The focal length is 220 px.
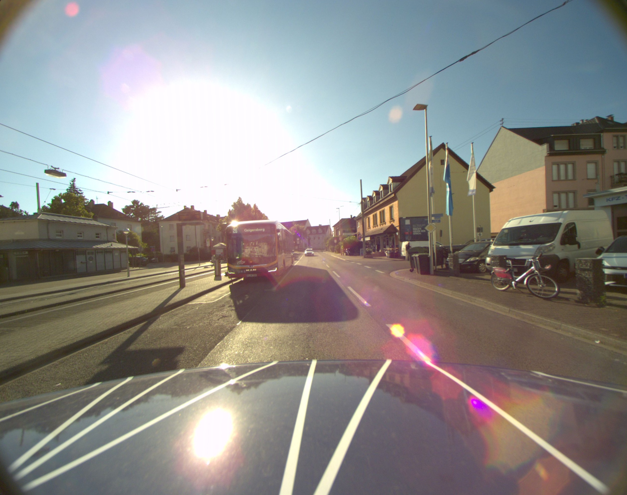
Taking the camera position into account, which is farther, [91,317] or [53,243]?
[53,243]

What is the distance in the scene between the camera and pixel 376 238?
3486cm

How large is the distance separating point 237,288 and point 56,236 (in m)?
25.1

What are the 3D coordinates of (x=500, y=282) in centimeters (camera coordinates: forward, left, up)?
(656, -553, -97)

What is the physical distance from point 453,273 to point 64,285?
23059mm

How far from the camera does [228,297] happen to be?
836cm

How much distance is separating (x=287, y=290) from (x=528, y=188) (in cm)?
3561

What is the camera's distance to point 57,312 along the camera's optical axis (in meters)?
7.29

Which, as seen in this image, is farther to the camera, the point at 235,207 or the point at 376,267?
the point at 235,207

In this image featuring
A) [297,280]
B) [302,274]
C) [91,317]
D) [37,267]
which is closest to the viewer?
[91,317]

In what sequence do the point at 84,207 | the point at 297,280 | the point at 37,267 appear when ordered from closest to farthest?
the point at 297,280 < the point at 37,267 < the point at 84,207

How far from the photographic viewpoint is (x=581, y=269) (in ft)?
16.7

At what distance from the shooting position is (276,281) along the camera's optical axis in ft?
39.1

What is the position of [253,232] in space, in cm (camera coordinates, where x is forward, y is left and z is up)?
(1088, 304, 88)

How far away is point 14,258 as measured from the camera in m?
18.6

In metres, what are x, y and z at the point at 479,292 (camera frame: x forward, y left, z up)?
(7.15, -5.35, -1.38)

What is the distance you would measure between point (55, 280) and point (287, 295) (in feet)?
75.0

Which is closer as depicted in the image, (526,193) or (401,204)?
(401,204)

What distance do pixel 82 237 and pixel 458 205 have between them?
42.8 meters

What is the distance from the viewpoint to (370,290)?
28.2ft

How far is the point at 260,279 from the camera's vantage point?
12.8m

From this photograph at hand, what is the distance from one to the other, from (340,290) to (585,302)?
636cm

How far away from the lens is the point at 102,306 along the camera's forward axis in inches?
304
